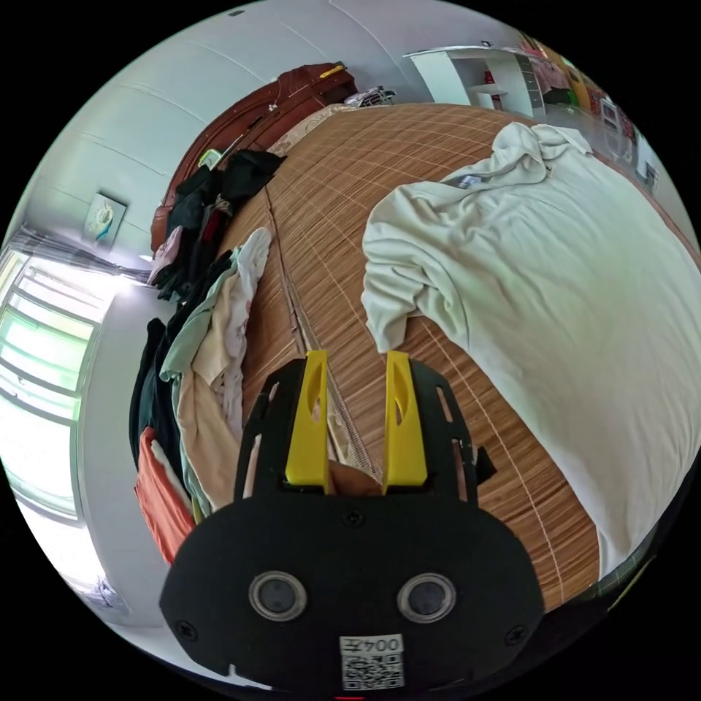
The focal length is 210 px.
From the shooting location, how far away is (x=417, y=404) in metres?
0.085

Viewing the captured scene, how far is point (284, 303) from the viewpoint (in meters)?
0.387

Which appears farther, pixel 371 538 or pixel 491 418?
pixel 491 418

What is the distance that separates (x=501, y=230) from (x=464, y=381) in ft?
0.654

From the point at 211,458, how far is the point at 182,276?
3.072 ft

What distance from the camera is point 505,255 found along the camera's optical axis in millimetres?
184

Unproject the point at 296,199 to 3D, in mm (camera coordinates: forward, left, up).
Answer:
(524, 174, 496)

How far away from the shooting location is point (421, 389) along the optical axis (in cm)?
9.1

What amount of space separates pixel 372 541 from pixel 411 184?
1.375 feet

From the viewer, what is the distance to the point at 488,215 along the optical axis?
203mm

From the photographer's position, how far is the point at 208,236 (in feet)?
2.860

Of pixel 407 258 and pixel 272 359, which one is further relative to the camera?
pixel 272 359

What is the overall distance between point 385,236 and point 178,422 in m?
0.493

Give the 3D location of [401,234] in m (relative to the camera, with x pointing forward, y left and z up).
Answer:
(0.268, -0.073, 0.180)

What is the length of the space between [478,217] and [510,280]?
10.9cm

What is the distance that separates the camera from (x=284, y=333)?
1.192ft

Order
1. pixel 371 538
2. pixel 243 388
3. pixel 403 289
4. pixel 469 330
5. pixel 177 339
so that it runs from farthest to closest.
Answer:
1. pixel 243 388
2. pixel 177 339
3. pixel 403 289
4. pixel 469 330
5. pixel 371 538

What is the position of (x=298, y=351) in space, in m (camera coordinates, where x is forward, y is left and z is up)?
(0.330, 0.088, 0.010)

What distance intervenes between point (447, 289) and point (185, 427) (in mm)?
489

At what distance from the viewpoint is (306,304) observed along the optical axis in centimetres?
34.9

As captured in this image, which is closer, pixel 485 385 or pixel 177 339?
pixel 485 385

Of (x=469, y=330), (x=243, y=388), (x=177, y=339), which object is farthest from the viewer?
(x=243, y=388)

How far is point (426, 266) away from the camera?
0.236 metres
